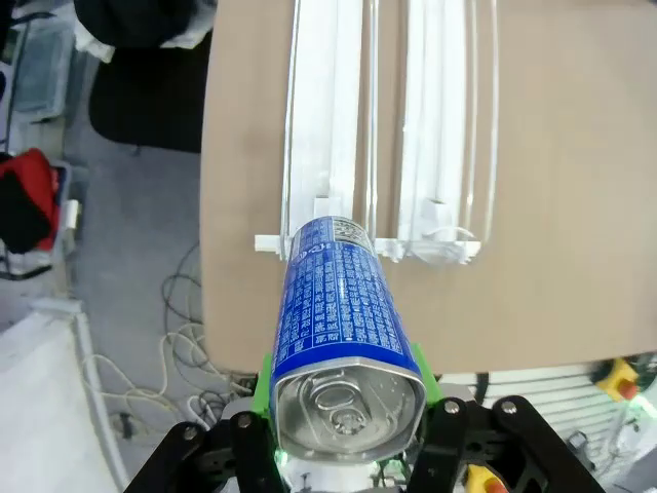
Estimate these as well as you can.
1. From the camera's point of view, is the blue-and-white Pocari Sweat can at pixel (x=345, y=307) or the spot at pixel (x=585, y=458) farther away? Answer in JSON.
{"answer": "spot at pixel (x=585, y=458)"}
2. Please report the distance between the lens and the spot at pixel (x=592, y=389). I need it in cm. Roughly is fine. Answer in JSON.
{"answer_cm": 65}
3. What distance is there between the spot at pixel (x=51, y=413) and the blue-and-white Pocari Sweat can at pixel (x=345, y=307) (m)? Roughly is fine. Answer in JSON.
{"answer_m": 1.61}
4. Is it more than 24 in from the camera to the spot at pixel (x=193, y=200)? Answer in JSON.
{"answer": true}
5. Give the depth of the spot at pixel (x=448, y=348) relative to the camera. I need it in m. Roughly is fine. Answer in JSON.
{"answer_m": 0.44}
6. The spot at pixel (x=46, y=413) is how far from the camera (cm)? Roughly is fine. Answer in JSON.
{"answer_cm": 106}
